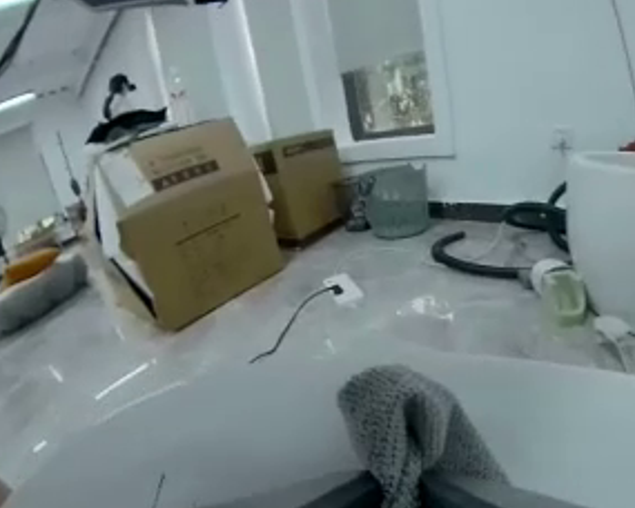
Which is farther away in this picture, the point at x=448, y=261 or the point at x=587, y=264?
the point at x=448, y=261

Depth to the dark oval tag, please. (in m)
I can't answer that: there isn't a dark oval tag in the photo.

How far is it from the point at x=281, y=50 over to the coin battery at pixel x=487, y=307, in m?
I don't see a coin battery.

